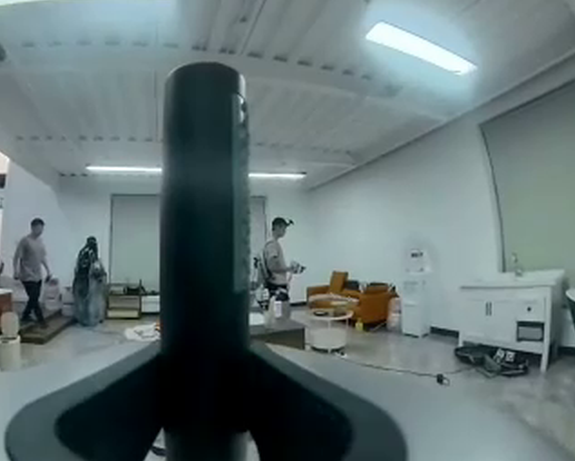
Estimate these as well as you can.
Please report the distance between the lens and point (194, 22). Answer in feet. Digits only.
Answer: 5.1
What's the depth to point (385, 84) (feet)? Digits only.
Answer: 8.7
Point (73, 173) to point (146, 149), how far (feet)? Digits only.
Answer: 6.9
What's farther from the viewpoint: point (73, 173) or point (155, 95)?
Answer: point (73, 173)
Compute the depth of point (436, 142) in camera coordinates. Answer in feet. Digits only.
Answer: 11.3
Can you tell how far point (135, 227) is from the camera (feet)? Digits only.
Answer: 15.9
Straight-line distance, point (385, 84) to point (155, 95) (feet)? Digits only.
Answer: 7.8
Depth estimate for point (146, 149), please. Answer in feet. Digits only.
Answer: 11.5
